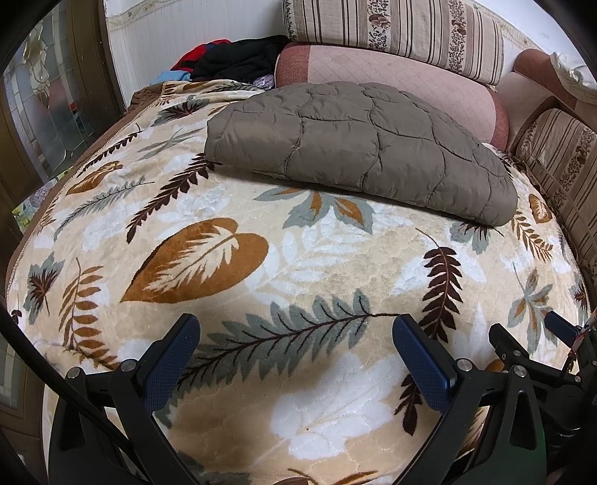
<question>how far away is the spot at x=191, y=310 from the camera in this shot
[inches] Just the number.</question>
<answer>7.9</answer>
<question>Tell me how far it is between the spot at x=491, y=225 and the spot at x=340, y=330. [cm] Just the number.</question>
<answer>32.8</answer>
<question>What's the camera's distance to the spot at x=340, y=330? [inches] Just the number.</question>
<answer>7.8</answer>
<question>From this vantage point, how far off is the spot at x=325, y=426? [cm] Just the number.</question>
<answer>14.8</answer>
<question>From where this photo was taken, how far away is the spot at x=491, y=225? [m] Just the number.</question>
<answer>0.287</answer>
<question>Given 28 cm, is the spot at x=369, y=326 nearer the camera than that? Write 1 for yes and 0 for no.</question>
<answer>1</answer>
